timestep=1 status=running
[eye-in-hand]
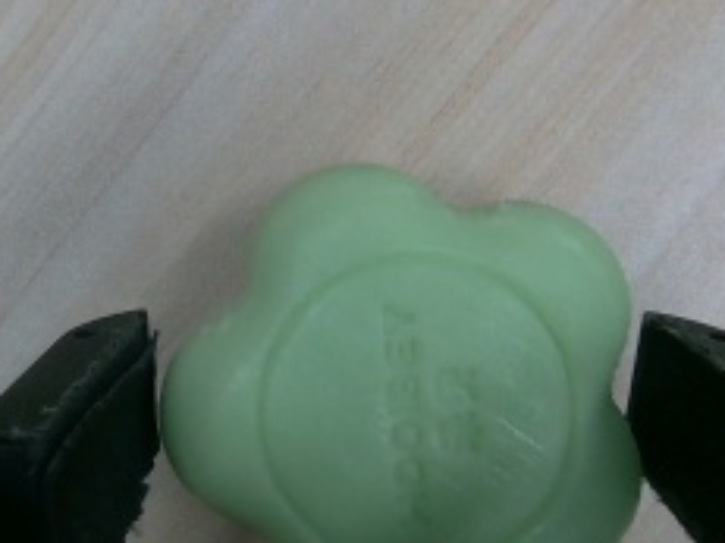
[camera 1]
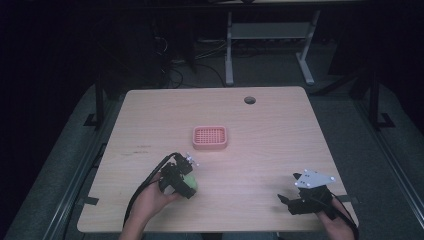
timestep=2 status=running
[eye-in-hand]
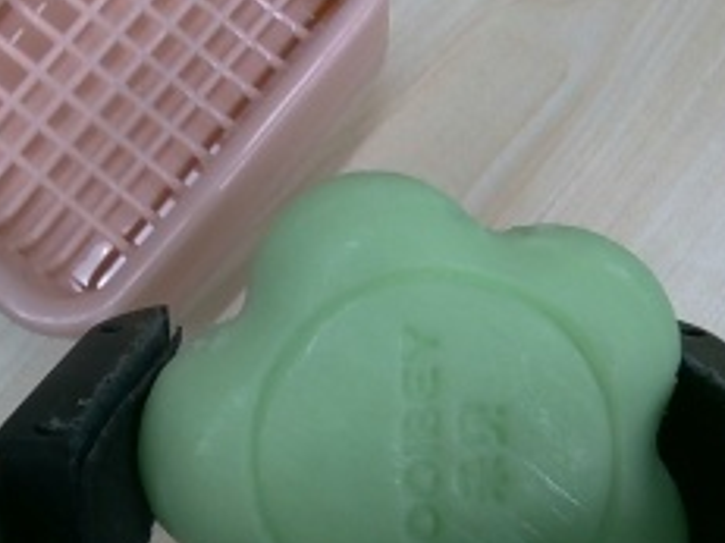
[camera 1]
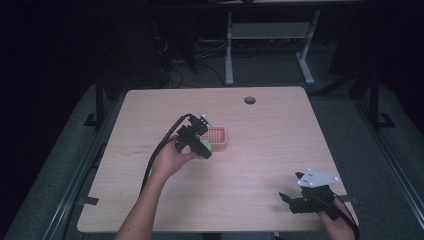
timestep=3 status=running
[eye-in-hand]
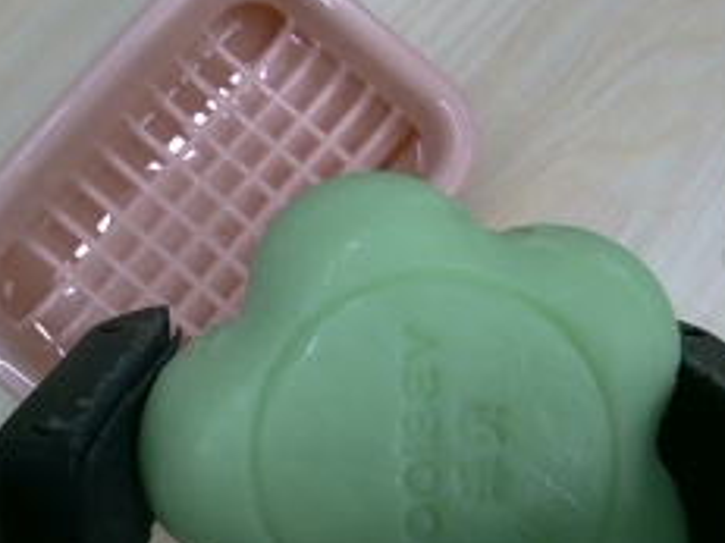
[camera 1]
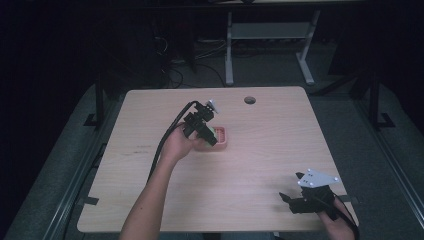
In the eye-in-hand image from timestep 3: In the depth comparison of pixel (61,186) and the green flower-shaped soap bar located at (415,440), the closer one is the green flower-shaped soap bar located at (415,440).
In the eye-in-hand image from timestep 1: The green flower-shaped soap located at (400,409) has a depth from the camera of 8.2 cm.
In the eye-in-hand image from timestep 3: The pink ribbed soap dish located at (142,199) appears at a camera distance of 17.3 cm.
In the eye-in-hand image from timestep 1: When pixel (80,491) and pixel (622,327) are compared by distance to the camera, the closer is pixel (80,491).
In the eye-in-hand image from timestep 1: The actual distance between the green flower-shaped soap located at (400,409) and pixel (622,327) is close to 3.2 cm.
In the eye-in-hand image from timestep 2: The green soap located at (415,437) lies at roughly 7.1 cm from the camera.
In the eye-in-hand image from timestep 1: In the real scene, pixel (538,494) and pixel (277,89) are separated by 7.8 cm, point to point.
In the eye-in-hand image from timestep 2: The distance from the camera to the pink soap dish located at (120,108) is 17.0 cm.
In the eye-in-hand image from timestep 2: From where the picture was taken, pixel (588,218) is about 18.7 cm away.
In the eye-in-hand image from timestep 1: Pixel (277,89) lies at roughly 11.9 cm from the camera.
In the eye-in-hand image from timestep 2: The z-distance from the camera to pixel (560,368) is 7.3 cm.
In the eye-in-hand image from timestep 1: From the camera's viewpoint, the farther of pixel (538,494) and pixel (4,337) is pixel (4,337).
